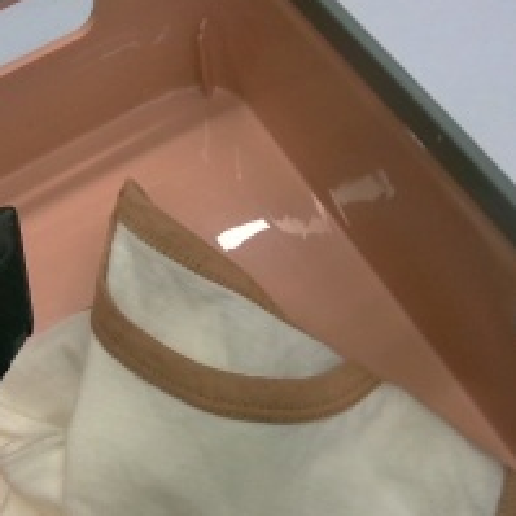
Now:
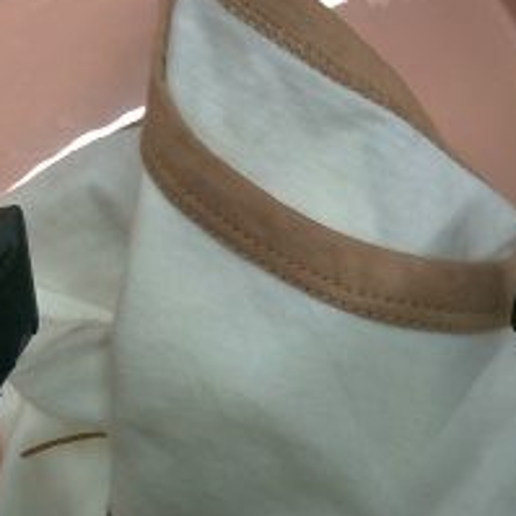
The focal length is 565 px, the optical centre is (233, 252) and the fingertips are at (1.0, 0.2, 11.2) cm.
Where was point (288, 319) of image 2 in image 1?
[173, 418]
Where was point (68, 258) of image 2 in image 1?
[46, 394]
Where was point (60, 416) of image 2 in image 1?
[31, 497]
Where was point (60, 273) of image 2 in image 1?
[41, 406]
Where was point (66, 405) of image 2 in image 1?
[35, 487]
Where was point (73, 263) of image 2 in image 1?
[49, 398]
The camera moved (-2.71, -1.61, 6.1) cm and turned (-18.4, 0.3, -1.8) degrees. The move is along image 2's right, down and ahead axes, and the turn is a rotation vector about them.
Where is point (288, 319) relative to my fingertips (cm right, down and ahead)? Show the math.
Match in image 1: (173, 418)
Lens distortion: small
With the camera's turn undone = (173, 418) rotated by (18.4, -0.3, 1.8) degrees = (170, 230)
Shift in x = 170 - 288 = -118 px
Pixels from centre = 170 - 233 = -63 px
Depth = (focal length × move right - pixels from centre × move ahead) / shift = (565 × (-2.71) - (-63) × 6.1) / (-118) = (-1531.15 - (-384.3)) / (-118) = -1146.85 / (-118) = 9.7 cm
Right of the camera = (x - centre x) × depth / focal length = (288 - 233) × 9.7 / 565 = 0.9 cm
Down from the camera = (y - centre y) × depth / focal length = (319 - 252) × 9.7 / 565 = 1.2 cm
From the fingertips = (right, down, depth) - fingertips = (0.9, 1.2, 9.7) - (1.0, 0.2, 11.2) = (-0.1, 1.0, -1.5) cm
Between the fingers? yes
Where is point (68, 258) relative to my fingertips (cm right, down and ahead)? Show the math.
Match in image 1: (46, 394)
Lens distortion: small
With the camera's turn undone = (46, 394) rotated by (18.4, -0.3, 1.8) degrees = (46, 204)
Shift in y = 204 - 258 = -54 px
Pixels from centre = 204 - 252 = -48 px
Depth = (focal length × move down - pixels from centre × move ahead) / shift = (565 × (-1.61) - (-48) × 6.1) / (-54) = (-909.65 - (-292.8)) / (-54) = -616.85 / (-54) = 11.4 cm
Right of the camera = (x - centre x) × depth / focal length = (68 - 233) × 11.4 / 565 = -3.3 cm
Down from the camera = (y - centre y) × depth / focal length = (258 - 252) × 11.4 / 565 = 0.1 cm
From the fingertips = (right, down, depth) - fingertips = (-3.3, 0.1, 11.4) - (1.0, 0.2, 11.2) = (-4.3, -0.1, 0.2) cm
Between the fingers? maybe
